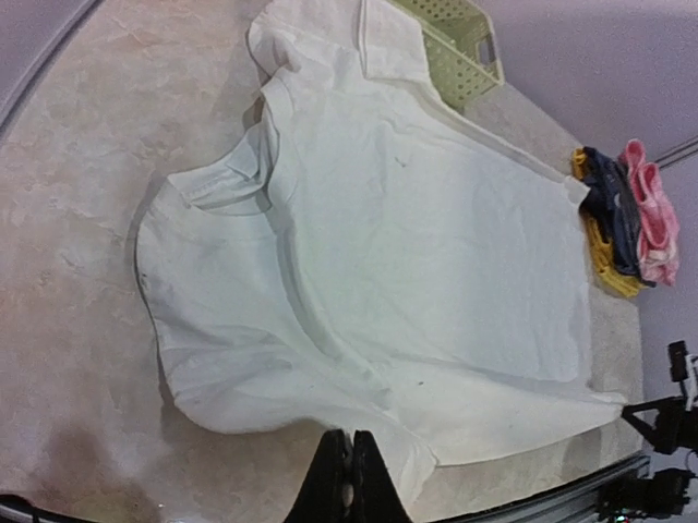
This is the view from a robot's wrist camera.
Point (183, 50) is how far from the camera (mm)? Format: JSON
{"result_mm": 309}
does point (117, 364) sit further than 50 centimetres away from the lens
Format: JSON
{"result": false}
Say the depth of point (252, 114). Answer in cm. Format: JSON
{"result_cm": 32.8}
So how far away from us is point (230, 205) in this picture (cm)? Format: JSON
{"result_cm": 29.2}
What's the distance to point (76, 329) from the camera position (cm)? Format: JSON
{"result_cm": 20.9}
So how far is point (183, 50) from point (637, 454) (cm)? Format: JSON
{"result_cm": 103.6}
